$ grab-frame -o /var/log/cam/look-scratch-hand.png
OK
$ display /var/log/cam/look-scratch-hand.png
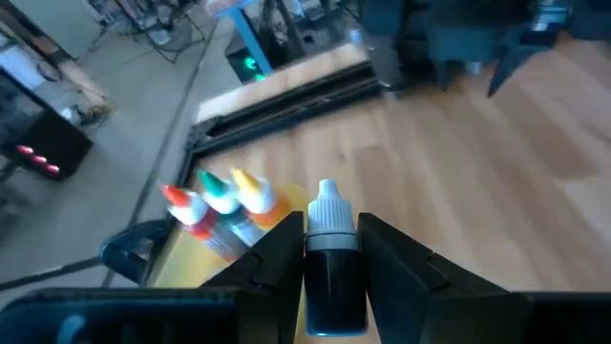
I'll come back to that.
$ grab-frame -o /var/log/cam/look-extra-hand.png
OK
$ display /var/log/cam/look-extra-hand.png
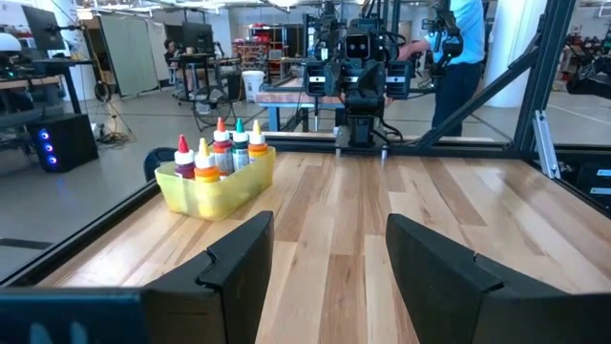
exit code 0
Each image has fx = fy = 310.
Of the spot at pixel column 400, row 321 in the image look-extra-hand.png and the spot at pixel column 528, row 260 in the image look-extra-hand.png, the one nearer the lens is the spot at pixel column 400, row 321 in the image look-extra-hand.png.
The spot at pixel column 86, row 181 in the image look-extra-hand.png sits 283 centimeters from the camera.
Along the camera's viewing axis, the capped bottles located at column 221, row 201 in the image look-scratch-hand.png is 26 centimeters out.
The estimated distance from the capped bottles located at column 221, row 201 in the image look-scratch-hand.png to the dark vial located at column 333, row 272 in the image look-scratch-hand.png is 19 centimeters.
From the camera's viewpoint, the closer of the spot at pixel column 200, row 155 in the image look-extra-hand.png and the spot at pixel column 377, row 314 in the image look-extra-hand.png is the spot at pixel column 377, row 314 in the image look-extra-hand.png.
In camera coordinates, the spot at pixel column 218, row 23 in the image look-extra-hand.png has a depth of 466 centimeters.
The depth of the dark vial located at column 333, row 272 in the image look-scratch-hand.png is 9 centimeters.
